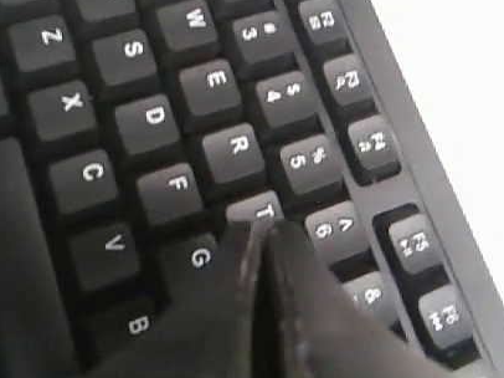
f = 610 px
L/R of the keyboard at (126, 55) w.r.t. gripper: left
the keyboard forward separation from the gripper tips along the approach axis: 6 centimetres
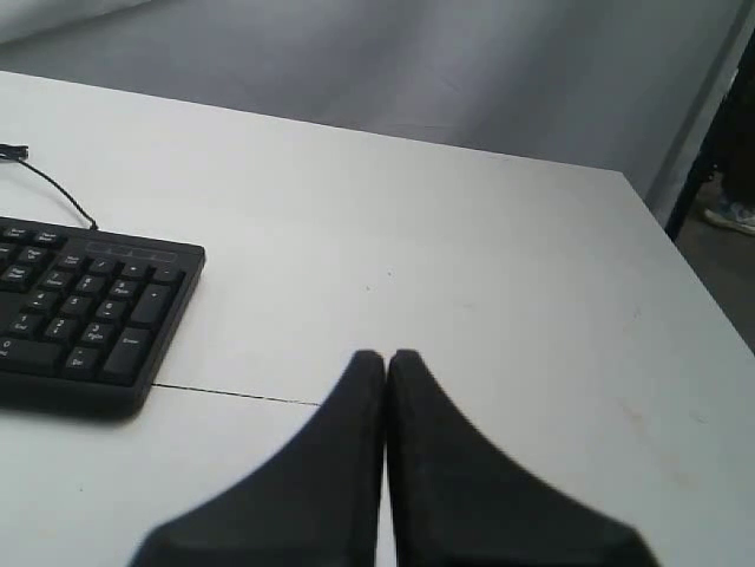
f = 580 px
L/R of the keyboard at (92, 300) w.r.t. gripper: left
the keyboard at (92, 300) forward separation from the gripper tips along the approach axis: 21 centimetres
